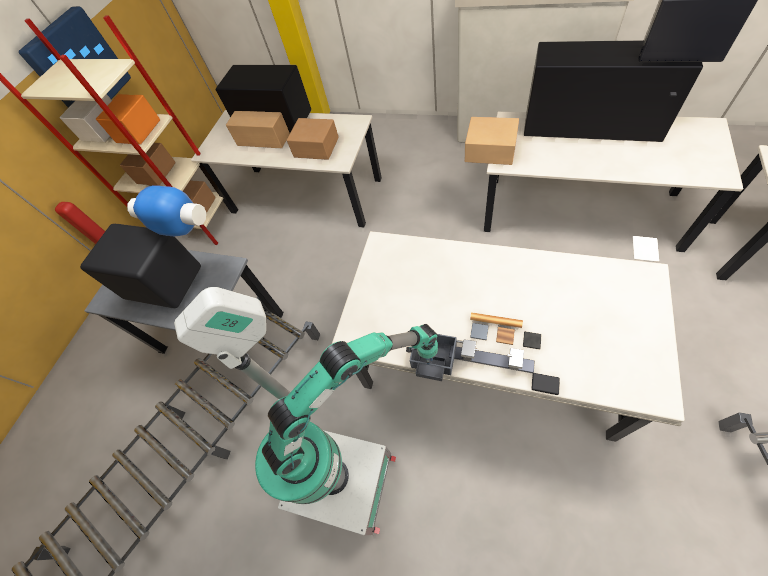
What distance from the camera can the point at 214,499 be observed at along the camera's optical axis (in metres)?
2.726

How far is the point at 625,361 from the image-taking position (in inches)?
80.31

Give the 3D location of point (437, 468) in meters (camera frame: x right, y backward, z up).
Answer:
(0.351, -2.623, -1.183)

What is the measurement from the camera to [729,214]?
3282 mm

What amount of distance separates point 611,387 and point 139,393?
335.9 cm

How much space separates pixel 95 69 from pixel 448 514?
385.0 cm

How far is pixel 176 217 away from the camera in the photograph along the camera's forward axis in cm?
220.0

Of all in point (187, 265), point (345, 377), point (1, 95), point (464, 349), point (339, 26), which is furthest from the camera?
point (339, 26)

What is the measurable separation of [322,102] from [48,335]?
11.529 feet

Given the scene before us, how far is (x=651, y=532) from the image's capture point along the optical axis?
228.8 centimetres

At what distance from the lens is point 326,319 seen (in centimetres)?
332.7

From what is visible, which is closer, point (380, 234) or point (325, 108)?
point (380, 234)

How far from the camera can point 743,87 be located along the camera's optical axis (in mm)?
3485

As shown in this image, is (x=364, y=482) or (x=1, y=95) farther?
(x=1, y=95)

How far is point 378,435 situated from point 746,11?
3.255 metres

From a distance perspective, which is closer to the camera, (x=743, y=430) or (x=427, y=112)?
(x=743, y=430)

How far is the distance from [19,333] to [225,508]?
221.5cm

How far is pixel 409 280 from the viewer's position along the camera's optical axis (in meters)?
2.482

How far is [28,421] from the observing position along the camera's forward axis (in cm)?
324.2

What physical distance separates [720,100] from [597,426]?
3.242 m

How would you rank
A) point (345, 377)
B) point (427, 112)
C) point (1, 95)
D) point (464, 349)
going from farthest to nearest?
1. point (427, 112)
2. point (1, 95)
3. point (464, 349)
4. point (345, 377)

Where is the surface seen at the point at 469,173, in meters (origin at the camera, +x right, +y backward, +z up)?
(0.843, -3.946, 1.129)

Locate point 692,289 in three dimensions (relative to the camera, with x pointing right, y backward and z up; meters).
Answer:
(2.312, -2.998, -0.011)
